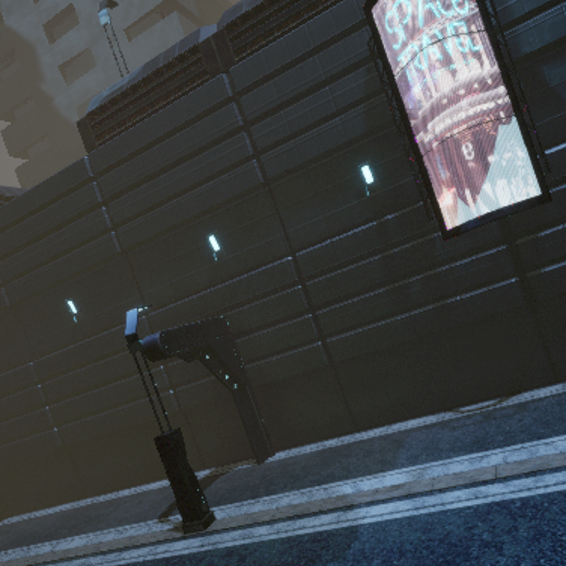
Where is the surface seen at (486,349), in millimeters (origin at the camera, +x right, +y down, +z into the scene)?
(5792, 1919, 13105)

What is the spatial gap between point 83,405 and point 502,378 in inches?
598

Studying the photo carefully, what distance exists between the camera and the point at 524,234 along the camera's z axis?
1257 cm

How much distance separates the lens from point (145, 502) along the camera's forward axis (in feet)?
51.7

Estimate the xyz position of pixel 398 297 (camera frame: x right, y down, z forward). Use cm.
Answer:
(339, 46, 1380)

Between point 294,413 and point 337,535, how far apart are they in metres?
7.03

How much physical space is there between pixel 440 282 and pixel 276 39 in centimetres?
886

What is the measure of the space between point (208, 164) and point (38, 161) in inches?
1072

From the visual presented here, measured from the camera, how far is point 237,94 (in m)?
15.5

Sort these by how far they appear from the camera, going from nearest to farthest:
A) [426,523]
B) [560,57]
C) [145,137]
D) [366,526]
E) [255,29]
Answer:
[426,523] → [366,526] → [560,57] → [255,29] → [145,137]

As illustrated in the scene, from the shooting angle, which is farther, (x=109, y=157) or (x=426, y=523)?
(x=109, y=157)

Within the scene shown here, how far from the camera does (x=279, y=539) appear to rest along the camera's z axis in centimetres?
934

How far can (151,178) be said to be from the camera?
17011 mm

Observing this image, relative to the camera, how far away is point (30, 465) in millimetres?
20594

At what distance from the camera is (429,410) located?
1384 cm

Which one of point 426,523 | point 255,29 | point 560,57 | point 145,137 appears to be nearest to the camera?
point 426,523

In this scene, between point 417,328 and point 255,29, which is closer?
point 417,328

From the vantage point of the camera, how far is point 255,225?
15688 millimetres

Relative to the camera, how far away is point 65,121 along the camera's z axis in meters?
36.6

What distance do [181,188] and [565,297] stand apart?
1204 centimetres

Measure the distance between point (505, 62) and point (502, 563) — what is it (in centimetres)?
1128

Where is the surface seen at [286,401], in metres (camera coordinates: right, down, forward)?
(0.17, 3.95, 15.68)

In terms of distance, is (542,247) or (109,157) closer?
(542,247)
